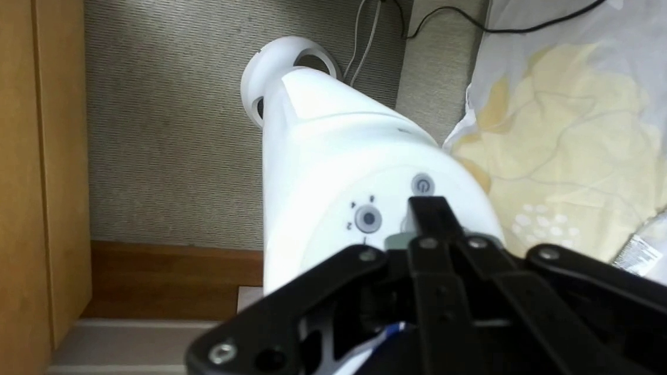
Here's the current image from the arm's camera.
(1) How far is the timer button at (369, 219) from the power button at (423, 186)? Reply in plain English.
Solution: That's roughly 3.1 centimeters.
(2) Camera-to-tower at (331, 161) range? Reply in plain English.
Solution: About 20.4 centimeters from the camera.
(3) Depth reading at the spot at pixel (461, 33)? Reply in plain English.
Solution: Roughly 70.6 centimeters from the viewpoint.
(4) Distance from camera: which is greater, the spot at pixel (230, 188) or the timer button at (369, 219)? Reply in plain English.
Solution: The spot at pixel (230, 188) is the more distant one.
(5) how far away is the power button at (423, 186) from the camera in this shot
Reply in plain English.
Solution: It's about 20.2 centimeters away.
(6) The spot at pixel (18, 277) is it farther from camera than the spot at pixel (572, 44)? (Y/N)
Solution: Y.
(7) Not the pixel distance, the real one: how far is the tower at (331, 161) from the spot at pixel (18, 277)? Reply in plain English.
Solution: Around 77.6 centimeters, point to point.
